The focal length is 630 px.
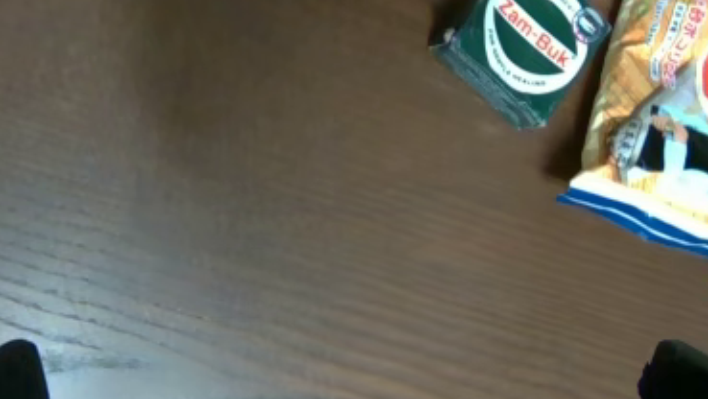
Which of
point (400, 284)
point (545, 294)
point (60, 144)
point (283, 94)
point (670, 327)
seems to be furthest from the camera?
point (670, 327)

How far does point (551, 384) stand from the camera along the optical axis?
32.9 centimetres

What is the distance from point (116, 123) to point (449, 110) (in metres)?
0.153

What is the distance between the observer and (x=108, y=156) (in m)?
0.256

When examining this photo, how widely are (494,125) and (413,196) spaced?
0.055 meters

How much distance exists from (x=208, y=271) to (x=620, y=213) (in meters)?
0.196

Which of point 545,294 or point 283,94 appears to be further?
point 545,294

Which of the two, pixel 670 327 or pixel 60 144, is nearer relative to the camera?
pixel 60 144

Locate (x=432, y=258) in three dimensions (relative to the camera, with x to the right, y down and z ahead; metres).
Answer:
(0.038, 0.028, 0.304)

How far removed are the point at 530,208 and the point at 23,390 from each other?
0.266 meters

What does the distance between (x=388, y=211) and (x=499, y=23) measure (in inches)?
3.94

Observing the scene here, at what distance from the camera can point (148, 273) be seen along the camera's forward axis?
0.265 meters

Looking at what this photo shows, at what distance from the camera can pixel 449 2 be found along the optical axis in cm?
29.7

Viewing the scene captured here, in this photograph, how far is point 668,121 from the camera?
287 mm

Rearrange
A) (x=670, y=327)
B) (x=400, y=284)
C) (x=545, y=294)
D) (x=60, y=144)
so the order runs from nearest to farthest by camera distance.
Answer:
1. (x=60, y=144)
2. (x=400, y=284)
3. (x=545, y=294)
4. (x=670, y=327)

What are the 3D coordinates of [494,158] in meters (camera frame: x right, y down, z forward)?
(0.069, -0.021, 0.310)

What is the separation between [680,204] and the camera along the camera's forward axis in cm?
29.6

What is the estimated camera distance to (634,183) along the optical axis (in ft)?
0.945

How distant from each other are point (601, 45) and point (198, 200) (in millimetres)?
219

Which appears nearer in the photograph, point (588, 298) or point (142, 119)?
point (142, 119)

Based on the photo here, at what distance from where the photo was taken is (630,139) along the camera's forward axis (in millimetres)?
287

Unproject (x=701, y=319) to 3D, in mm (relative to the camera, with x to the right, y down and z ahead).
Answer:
(194, 66, 355)

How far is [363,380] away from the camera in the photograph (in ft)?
0.977
